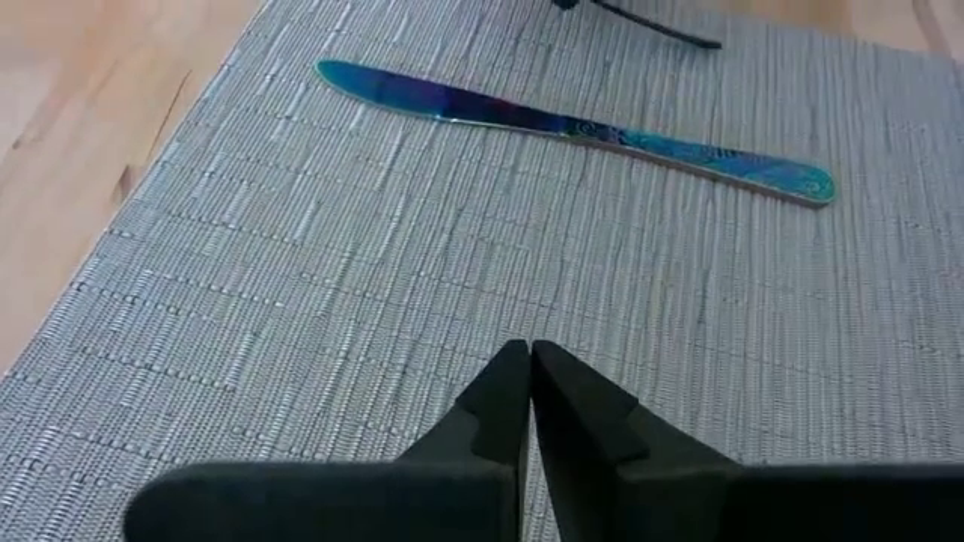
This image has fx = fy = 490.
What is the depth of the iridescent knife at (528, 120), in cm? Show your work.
Physical size ≈ 23.9 cm
Edges: (318, 72), (833, 190)
Apparent size = √((833 - 318)² + (190 - 72)²) = 528 px
Distance from the camera = focal length × physical size / apparent size = 490 × 23.9 / 528 = 22.2 cm
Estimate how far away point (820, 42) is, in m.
0.26
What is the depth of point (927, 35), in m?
0.27
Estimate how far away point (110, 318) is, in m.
0.17
